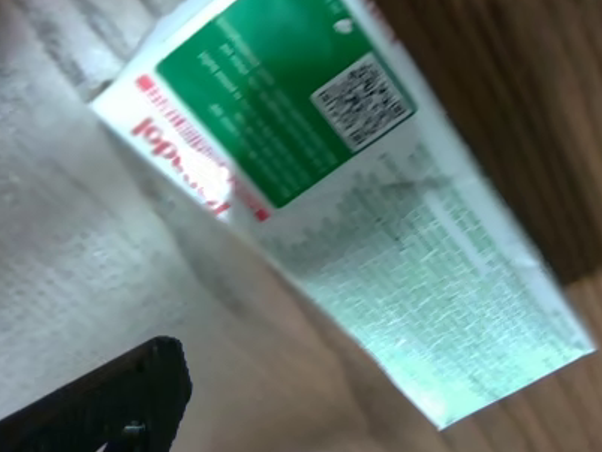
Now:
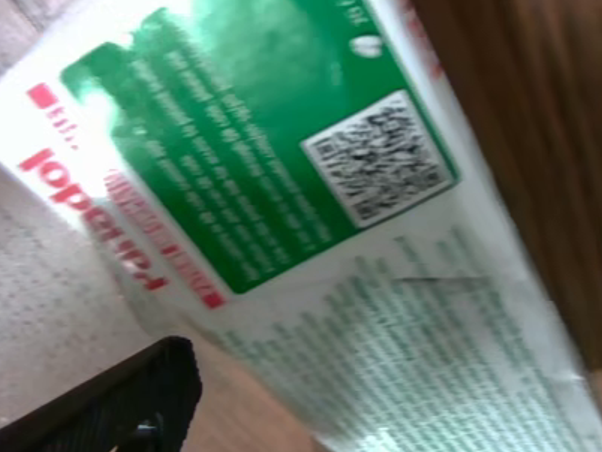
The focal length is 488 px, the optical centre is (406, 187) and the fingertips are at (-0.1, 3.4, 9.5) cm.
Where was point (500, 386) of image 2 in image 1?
[473, 268]
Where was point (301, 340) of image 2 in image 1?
[324, 240]
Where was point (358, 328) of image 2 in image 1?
[362, 227]
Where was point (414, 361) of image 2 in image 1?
[405, 250]
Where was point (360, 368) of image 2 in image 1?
[368, 260]
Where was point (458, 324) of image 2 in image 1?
[433, 217]
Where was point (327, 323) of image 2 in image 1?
[340, 225]
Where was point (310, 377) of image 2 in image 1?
[334, 270]
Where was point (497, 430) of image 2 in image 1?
[477, 307]
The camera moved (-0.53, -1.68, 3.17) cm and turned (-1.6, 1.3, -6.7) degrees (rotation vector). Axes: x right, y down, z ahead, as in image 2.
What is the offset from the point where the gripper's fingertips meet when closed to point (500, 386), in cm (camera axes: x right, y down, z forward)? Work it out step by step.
Same point in image 1: (473, 268)
Lens distortion: small
Corrected for the turn = (473, 268) rotated by (1.6, -1.3, 6.7) degrees = (452, 260)
Parallax in y = 260 - 386 = -126 px
Pixels from centre = 260 - 187 = 73 px
Depth = (focal length * move down - pixels from centre * move ahead) / parallax = (488 * (-1.68) - 73 * 3.17) / (-126) = (-819.84 - 231.41) / (-126) = -1051.25 / (-126) = 8.3 cm
Right of the camera = (x - centre x) * depth / focal length = (500 - 406) * 8.3 / 488 = 1.6 cm
Down from the camera = (y - centre y) * depth / focal length = (386 - 187) * 8.3 / 488 = 3.4 cm
From the fingertips = (right, down, depth) - fingertips = (1.6, 3.4, 8.3) - (-0.1, 3.4, 9.5) = (1.7, 0.0, -1.2) cm
If I closed now, would that point be between the fingertips? yes
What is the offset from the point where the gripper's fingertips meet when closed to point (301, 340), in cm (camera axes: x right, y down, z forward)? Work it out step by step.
Same point in image 1: (324, 240)
Lens distortion: small
Corrected for the turn = (324, 240) rotated by (1.6, -1.3, 6.7) degrees = (308, 216)
Parallax in y = 216 - 340 = -124 px
Pixels from centre = 216 - 187 = 29 px
Depth = (focal length * move down - pixels from centre * move ahead) / parallax = (488 * (-1.68) - 29 * 3.17) / (-124) = (-819.84 - 91.93) / (-124) = -911.77 / (-124) = 7.4 cm
Right of the camera = (x - centre x) * depth / focal length = (301 - 406) * 7.4 / 488 = -1.6 cm
Down from the camera = (y - centre y) * depth / focal length = (340 - 187) * 7.4 / 488 = 2.3 cm
From the fingertips = (right, down, depth) - fingertips = (-1.6, 2.3, 7.4) - (-0.1, 3.4, 9.5) = (-1.5, -1.1, -2.1) cm
If I closed now, would that point be between the fingertips? no
